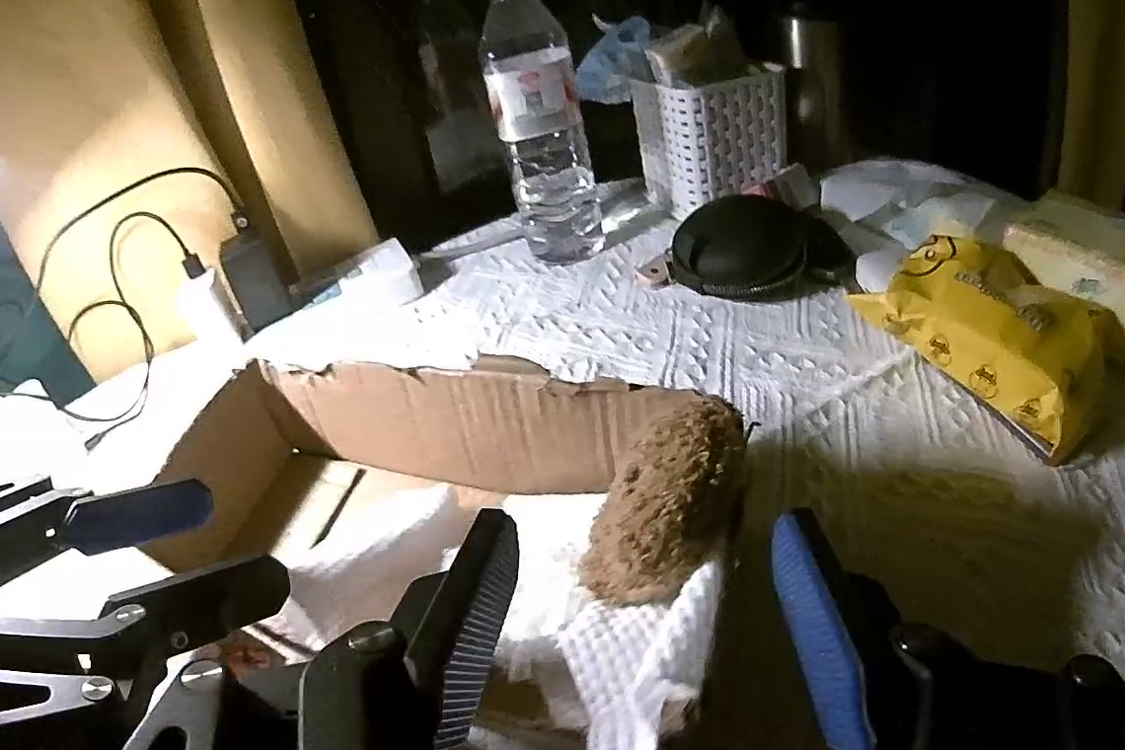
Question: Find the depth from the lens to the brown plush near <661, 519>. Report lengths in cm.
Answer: Maybe 16.5 cm.

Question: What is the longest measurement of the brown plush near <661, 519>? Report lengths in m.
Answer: Roughly 0.070 m at its longest.

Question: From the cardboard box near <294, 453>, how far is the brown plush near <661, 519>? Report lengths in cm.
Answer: Around 25.4 cm, point to point.

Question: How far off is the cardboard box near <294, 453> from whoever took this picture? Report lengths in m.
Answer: It's about 0.309 m away.

